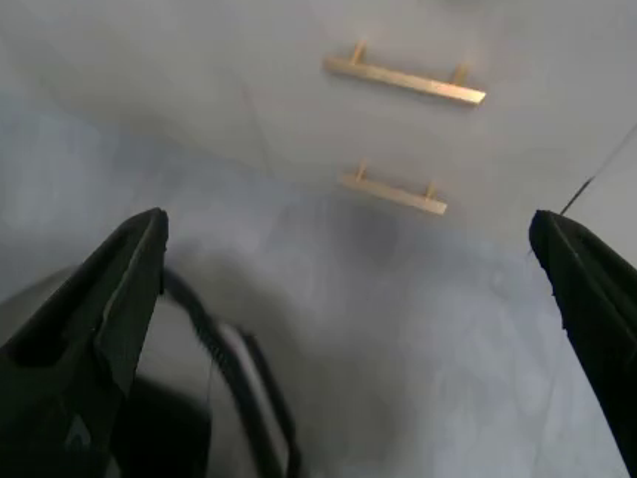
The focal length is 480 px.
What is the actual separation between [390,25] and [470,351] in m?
0.51

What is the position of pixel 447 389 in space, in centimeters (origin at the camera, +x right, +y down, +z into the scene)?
(18.4, 21.6, 69.6)

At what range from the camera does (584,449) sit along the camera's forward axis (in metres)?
0.65

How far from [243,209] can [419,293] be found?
32.1cm

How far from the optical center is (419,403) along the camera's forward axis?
0.69 m

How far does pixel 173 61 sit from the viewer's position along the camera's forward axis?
49.6 cm

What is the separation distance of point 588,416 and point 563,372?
0.06 m

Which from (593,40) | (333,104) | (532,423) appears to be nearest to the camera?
(593,40)

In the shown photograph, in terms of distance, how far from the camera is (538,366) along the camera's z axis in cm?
69.6

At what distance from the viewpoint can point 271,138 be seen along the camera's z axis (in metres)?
0.56

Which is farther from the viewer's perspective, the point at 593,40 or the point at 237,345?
the point at 237,345

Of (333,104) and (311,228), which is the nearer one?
(333,104)

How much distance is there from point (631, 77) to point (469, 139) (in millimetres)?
138

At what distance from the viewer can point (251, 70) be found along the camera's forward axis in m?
0.46

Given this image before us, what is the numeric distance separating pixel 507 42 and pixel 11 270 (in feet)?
2.85

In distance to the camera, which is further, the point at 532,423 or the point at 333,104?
the point at 532,423

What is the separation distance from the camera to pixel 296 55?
1.380 ft

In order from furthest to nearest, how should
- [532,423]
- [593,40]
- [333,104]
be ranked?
[532,423] > [333,104] > [593,40]

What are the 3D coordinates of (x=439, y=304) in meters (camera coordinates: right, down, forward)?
(0.184, 0.099, 0.739)

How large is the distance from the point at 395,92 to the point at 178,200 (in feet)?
1.73

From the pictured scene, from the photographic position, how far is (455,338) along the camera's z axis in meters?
0.72

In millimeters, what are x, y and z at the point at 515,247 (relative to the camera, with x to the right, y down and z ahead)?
(237, 11, 587)

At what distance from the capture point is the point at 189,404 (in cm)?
54.8
